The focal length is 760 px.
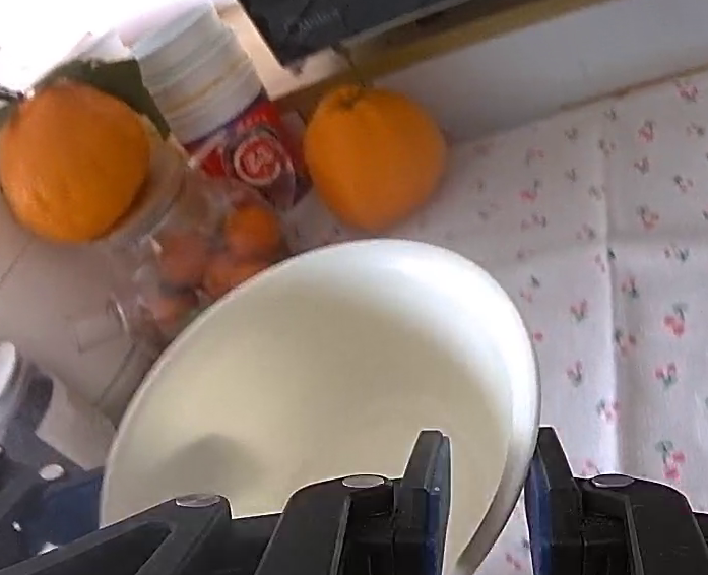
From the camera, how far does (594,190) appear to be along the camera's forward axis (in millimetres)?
444

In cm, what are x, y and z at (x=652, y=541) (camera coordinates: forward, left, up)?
(7.5, -3.2, -2.8)

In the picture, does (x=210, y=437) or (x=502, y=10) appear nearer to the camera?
(x=210, y=437)

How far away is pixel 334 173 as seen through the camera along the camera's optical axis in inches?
19.35

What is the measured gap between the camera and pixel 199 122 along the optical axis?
51.8 centimetres

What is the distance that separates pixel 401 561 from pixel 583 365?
29.5 cm

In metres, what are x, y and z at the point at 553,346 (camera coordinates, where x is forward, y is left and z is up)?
(0.386, -0.103, -0.031)

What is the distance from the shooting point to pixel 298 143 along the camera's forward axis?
1.869 feet

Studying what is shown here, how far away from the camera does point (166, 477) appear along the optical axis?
168 mm

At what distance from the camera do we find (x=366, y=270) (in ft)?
0.532

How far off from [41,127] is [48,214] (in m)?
0.051

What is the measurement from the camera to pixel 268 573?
2.87 inches

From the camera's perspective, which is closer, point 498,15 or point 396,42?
point 498,15

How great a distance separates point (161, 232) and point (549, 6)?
0.295 m

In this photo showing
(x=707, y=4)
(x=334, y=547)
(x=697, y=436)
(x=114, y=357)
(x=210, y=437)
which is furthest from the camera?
(x=114, y=357)

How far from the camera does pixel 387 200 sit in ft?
1.619

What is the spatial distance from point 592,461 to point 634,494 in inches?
10.07

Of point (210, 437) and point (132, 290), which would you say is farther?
point (132, 290)

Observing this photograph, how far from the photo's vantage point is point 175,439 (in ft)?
0.566

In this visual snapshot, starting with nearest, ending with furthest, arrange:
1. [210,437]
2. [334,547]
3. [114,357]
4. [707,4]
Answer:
[334,547]
[210,437]
[707,4]
[114,357]

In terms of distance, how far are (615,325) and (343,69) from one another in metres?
0.296

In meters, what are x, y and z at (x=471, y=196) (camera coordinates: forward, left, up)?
(0.502, -0.079, 0.061)

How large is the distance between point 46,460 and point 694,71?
1.658 ft
